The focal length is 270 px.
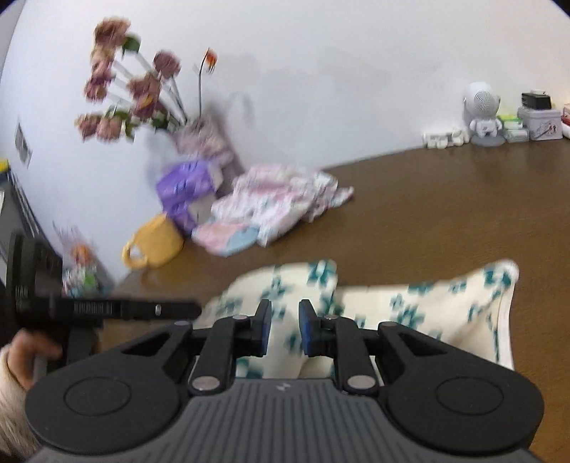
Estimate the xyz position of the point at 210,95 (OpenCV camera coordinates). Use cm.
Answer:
(-20.7, -40.1, 63.6)

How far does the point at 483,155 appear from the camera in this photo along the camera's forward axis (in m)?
0.380

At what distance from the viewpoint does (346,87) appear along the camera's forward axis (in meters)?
0.520

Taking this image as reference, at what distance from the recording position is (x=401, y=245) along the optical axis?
283 millimetres

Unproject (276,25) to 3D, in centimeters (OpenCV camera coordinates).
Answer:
(-1.9, -50.6, 47.2)

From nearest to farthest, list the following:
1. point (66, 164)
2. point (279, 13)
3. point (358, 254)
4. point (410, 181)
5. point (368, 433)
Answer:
point (368, 433)
point (358, 254)
point (410, 181)
point (279, 13)
point (66, 164)

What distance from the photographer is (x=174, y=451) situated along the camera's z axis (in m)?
0.033

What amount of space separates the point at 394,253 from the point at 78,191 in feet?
5.282

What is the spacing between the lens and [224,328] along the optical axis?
0.284 ft

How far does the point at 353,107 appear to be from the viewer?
54.3 cm

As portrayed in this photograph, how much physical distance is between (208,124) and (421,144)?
0.522 meters

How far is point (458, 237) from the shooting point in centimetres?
25.1

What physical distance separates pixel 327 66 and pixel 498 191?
1.465 ft

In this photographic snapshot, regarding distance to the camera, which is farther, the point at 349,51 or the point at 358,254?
the point at 349,51

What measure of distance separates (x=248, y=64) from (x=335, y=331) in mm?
673

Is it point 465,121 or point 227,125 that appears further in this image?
point 227,125

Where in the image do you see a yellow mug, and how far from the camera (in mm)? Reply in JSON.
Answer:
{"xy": [153, 242], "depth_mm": 509}

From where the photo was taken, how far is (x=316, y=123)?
598 mm
